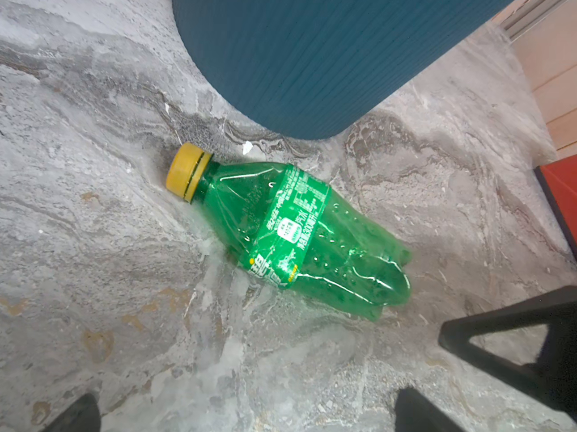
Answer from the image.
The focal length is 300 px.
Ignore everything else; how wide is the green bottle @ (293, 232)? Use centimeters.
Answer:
About 6.3 cm, judging by the image.
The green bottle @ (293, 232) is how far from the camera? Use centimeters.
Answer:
Approximately 17.2 cm.
